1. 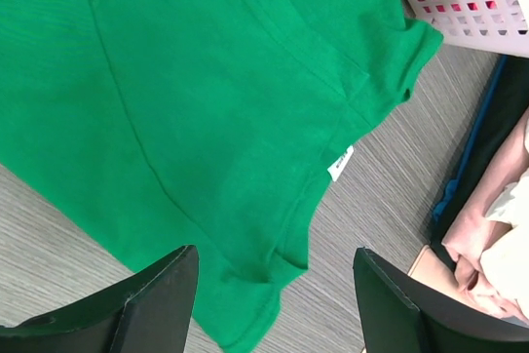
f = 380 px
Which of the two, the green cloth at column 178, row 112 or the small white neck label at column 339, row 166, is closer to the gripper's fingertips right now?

The green cloth.

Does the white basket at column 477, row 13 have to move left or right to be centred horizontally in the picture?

Left.

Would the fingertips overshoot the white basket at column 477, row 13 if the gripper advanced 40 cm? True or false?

True.

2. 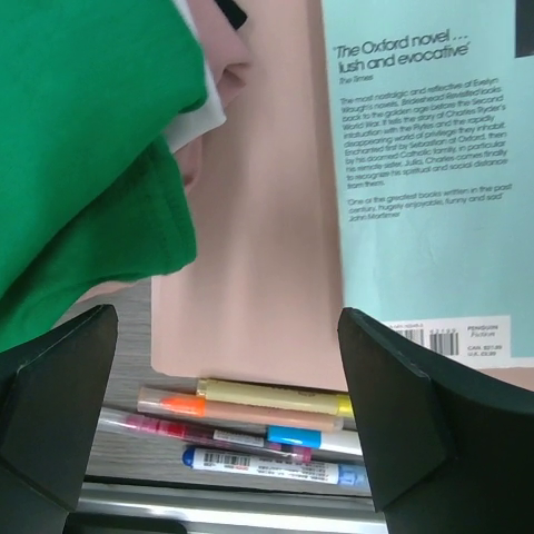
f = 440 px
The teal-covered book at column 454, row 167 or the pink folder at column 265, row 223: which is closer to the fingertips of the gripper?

The pink folder.

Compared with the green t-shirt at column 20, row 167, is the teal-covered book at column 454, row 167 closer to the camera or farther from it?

Farther.

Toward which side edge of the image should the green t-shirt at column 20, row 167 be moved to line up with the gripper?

Right.

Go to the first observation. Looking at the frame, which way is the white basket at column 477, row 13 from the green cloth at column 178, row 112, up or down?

Up.

